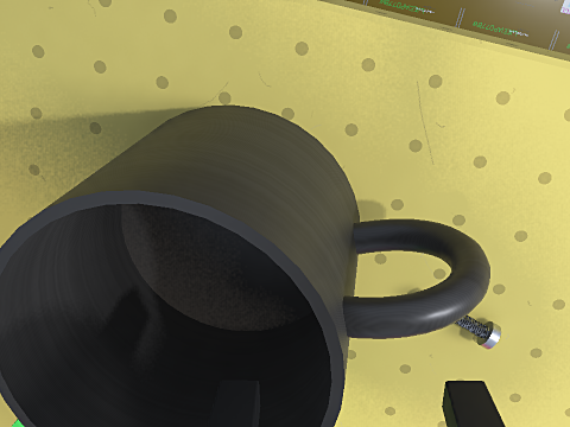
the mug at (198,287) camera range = 22.3 cm
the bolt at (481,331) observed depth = 20.8 cm
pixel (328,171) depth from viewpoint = 18.4 cm
